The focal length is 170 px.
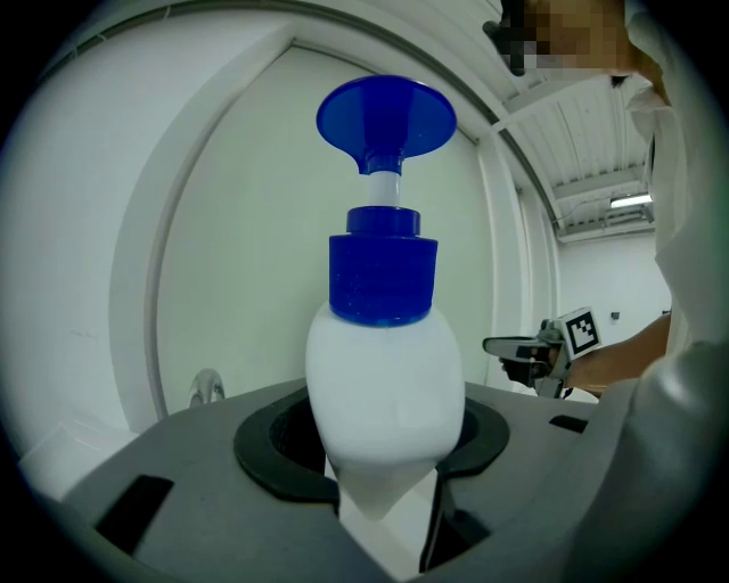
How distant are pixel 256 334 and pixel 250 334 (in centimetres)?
1.7

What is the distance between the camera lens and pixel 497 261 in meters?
0.943

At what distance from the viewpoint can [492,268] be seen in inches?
36.30

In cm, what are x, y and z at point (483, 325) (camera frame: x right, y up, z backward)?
(64.9, -18.8, -83.8)

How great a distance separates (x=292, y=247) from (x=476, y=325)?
35.69 inches

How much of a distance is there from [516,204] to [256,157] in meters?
1.453

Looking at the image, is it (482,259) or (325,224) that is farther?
(482,259)

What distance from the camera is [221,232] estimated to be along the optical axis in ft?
1.107

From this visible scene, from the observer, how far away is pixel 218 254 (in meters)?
0.334

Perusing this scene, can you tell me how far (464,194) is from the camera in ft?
2.703

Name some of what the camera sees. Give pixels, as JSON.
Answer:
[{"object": "bottle", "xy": [385, 375]}]

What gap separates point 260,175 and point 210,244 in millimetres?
228

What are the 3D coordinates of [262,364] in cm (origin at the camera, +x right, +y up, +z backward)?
(-26.0, -18.5, -37.3)

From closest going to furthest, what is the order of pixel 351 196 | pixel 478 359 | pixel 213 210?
pixel 213 210 < pixel 351 196 < pixel 478 359

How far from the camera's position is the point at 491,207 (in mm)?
970

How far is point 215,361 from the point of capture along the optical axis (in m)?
0.320

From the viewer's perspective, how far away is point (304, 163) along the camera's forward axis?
434 millimetres

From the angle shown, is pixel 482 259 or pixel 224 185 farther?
pixel 482 259
